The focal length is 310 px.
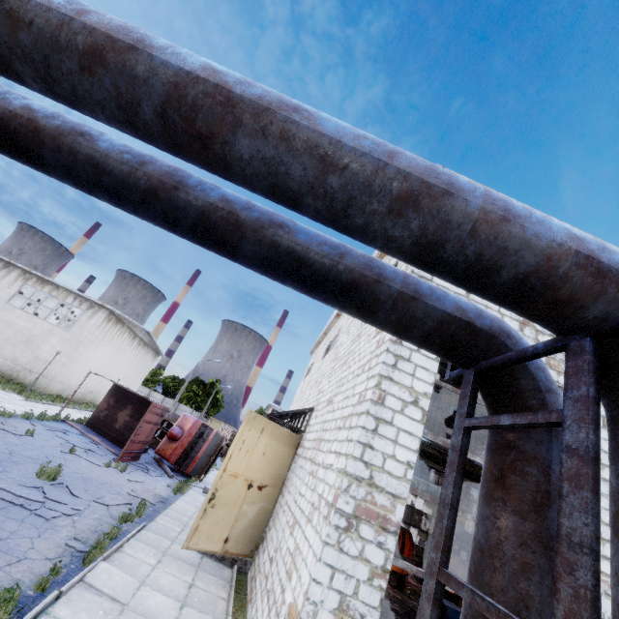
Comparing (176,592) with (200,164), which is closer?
(200,164)

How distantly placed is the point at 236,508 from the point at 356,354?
5953 millimetres

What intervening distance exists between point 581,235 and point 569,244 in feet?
0.49

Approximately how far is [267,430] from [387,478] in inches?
229

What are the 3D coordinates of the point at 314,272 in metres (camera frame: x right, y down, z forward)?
(0.04, -0.31, 2.62)

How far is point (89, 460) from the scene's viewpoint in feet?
43.4

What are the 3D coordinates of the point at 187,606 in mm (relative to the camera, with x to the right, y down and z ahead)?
(-2644, 6426, 6688)

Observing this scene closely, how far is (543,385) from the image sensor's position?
8.18 ft

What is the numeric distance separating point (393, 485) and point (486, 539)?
10.7ft

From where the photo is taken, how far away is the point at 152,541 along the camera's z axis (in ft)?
29.2

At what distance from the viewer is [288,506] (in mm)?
8305

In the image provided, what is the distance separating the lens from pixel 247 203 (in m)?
2.69

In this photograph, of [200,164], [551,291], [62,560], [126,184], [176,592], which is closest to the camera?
[551,291]

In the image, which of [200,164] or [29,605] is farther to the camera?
[29,605]

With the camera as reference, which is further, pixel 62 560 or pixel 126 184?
pixel 62 560

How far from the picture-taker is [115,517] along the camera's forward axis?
929 cm

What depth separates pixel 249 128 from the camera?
1674 mm

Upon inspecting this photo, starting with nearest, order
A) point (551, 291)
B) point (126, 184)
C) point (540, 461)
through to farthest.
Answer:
point (551, 291) → point (540, 461) → point (126, 184)

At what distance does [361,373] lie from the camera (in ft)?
23.5

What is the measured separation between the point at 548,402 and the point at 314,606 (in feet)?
14.5

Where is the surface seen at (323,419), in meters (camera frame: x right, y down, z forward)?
(0.41, 3.20, 9.02)

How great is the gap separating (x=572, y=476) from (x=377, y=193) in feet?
5.63

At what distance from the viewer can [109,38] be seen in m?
1.67
